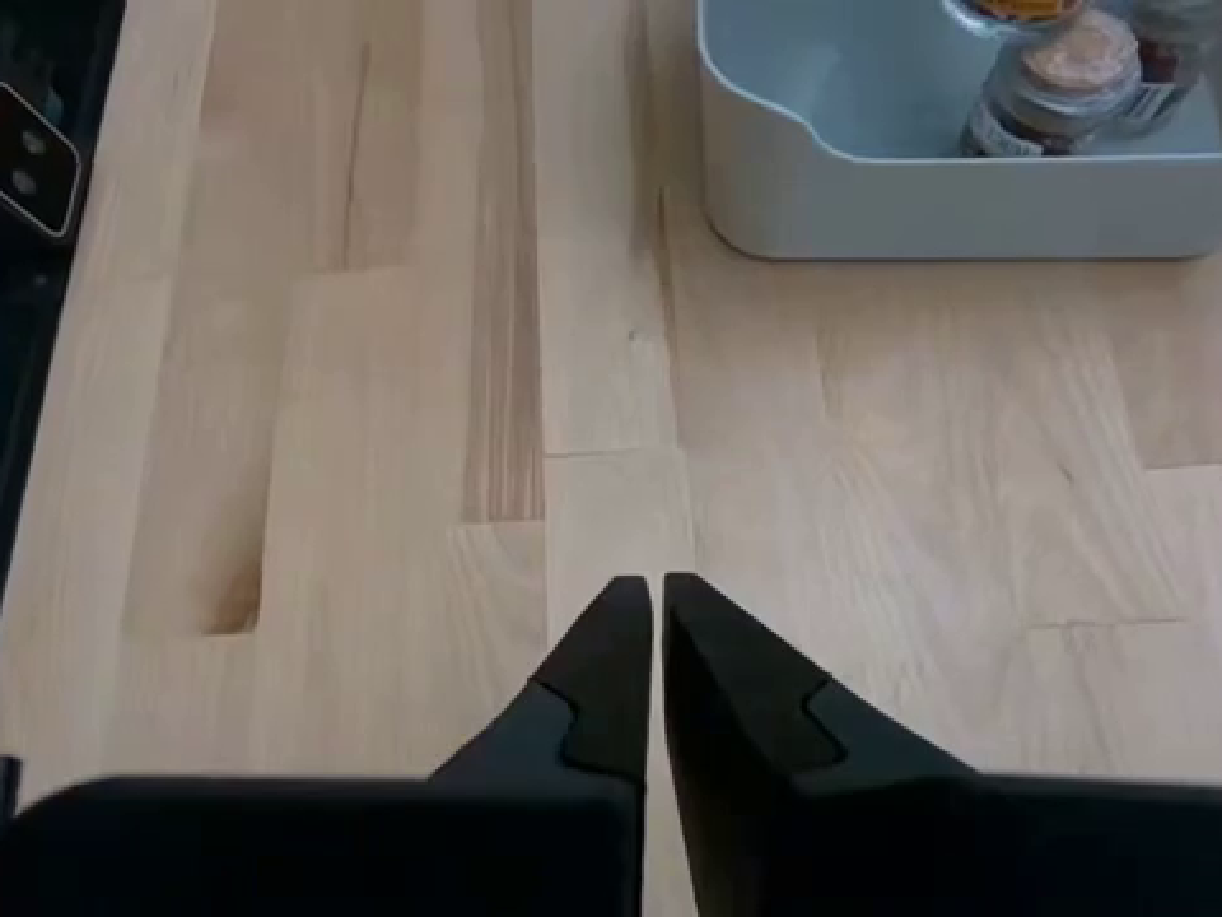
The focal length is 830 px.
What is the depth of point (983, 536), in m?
0.25
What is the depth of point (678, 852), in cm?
22.8
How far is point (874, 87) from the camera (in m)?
0.31
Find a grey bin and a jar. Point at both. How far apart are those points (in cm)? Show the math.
Grey bin: pixel (841, 77), depth ≈ 31.4 cm
Jar: pixel (1062, 85), depth ≈ 23.5 cm
Gap across the image ≈ 5.5 cm
Depth gap = 31.4 − 23.5 = 7.9 cm
Total distance = √(gap across the image² + depth gap²) = √(5.5² + 7.9²) = 9.6 cm
